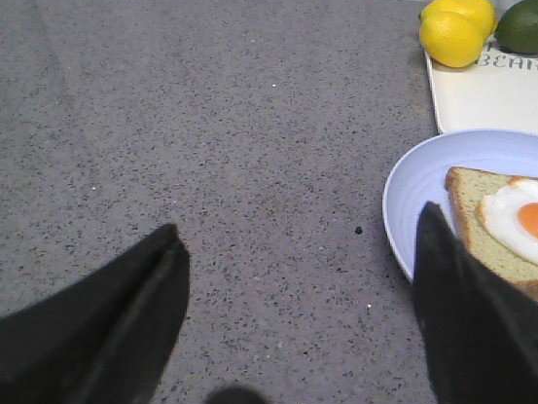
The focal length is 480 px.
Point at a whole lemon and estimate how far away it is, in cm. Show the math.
Location: (450, 37)
Edge pixels: (421, 24), (479, 53)
Size in the image = √((479 − 421)² + (53 − 24)²) = 65 px
Actual size ≈ 7.3 cm
Depth = focal length × actual size ÷ size in the image = 480 × 7.3 ÷ 65 = 53.9 cm
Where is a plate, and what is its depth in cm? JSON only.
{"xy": [513, 152], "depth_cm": 41.9}
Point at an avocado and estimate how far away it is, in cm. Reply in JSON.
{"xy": [537, 22], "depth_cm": 55.7}
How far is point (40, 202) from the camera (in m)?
0.364
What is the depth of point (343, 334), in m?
0.296
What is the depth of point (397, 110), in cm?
49.0
